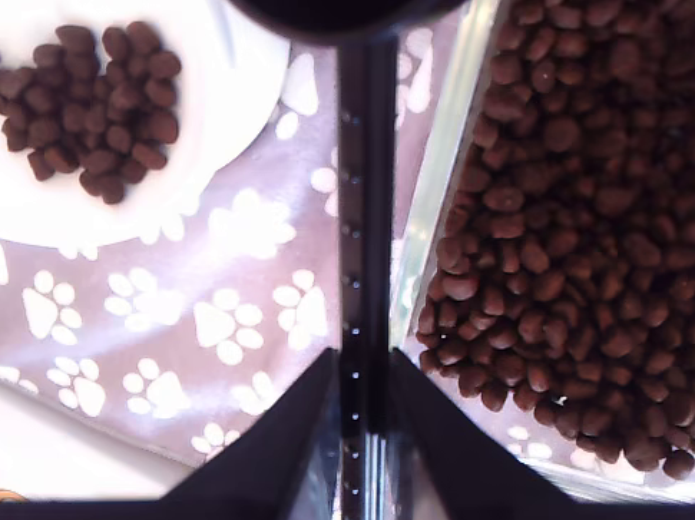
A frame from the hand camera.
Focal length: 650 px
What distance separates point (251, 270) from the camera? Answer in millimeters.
257 mm
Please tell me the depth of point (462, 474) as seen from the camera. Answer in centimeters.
8.4 cm
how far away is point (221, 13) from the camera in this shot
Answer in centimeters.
15.0 cm
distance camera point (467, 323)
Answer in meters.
0.196 m
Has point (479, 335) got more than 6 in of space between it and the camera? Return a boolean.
true
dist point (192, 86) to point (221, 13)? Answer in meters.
0.032 m
